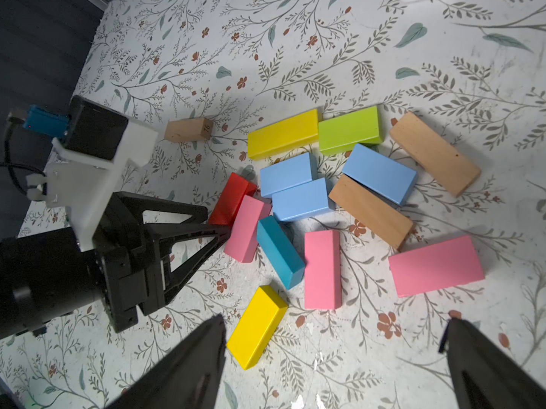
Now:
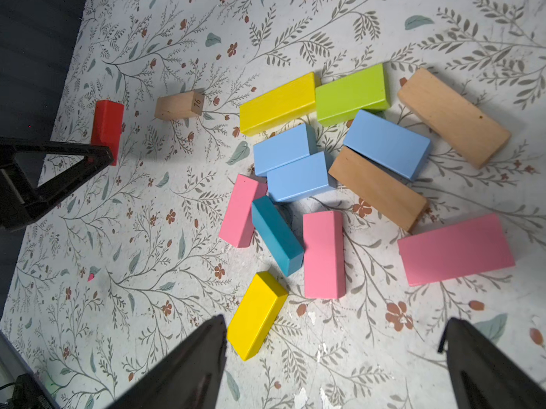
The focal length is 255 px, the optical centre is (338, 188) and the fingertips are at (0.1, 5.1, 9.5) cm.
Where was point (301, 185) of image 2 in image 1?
[303, 207]
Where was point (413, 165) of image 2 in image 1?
[402, 192]
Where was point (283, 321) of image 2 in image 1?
[282, 332]
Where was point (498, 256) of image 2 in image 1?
[471, 271]
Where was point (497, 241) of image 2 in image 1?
[471, 258]
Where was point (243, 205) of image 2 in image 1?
[249, 223]
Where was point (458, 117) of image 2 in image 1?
[438, 154]
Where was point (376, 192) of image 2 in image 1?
[370, 214]
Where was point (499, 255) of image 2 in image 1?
[472, 270]
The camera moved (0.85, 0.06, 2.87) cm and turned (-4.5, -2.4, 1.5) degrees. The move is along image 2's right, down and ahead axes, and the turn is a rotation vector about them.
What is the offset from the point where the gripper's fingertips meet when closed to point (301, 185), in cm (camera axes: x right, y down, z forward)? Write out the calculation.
Same point in image 1: (303, 207)
Lens distortion: small
Without the rotation = (303, 207) rotated by (4.5, 2.4, -1.5) degrees = (314, 188)
Disparity in x = 314 - 301 = 13 px
Pixels from centre = 314 - 338 = -24 px
Depth = (focal length × move right - pixels from centre × move ahead) / disparity = (255 × 0.85 - (-24) × 2.87) / 13 = (216.75 - (-68.88)) / 13 = 285.63 / 13 = 22.0 cm
Right of the camera = (x - centre x) × depth / focal length = (301 - 338) × 22.0 / 255 = -3.2 cm
Down from the camera = (y - centre y) × depth / focal length = (185 - 188) × 22.0 / 255 = -0.3 cm
From the fingertips = (right, down, depth) - fingertips = (-3.2, -0.3, 22.0) - (0.1, 5.1, 9.5) = (-3.3, -5.4, 12.5) cm
Between the fingers? no
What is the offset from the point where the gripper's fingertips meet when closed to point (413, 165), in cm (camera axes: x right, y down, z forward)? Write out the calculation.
Same point in image 1: (402, 192)
Lens distortion: small
Without the rotation = (402, 192) rotated by (4.5, 2.4, -1.5) degrees = (413, 170)
Disparity in y = 170 - 165 = 5 px, too small to triangulate
Depth by eye ≈ 17.3 cm
Right of the camera = (x - centre x) × depth / focal length = (413 - 338) × 17.3 / 255 = 5.1 cm
Down from the camera = (y - centre y) × depth / focal length = (165 - 188) × 17.3 / 255 = -1.6 cm
From the fingertips = (right, down, depth) - fingertips = (5.1, -1.6, 17.3) - (0.1, 5.1, 9.5) = (5.0, -6.7, 7.8) cm
Between the fingers? no
